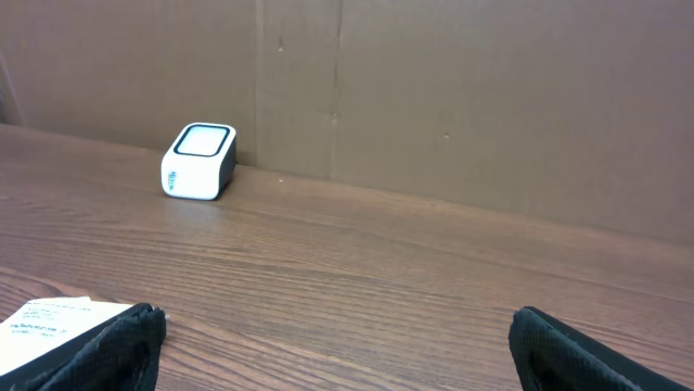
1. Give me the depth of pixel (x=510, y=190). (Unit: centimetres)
59.9 centimetres
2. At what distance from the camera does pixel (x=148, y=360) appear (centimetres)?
8.5 centimetres
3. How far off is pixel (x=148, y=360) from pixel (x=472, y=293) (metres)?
0.383 metres
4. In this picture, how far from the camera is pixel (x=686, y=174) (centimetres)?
52.7 centimetres
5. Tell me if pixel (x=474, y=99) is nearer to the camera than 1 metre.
yes
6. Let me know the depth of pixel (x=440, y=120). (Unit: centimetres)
57.9 centimetres
